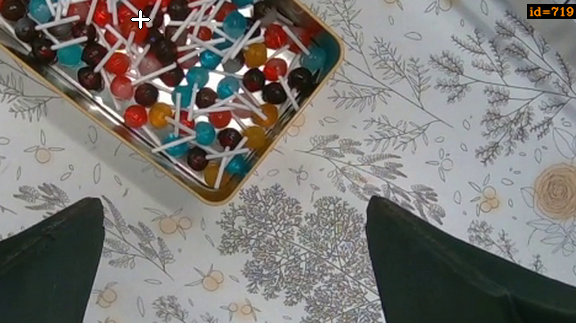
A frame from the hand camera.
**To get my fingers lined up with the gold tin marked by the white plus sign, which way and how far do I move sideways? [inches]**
Left by 2.1 in.

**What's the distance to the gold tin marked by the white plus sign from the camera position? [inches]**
10.7 in.

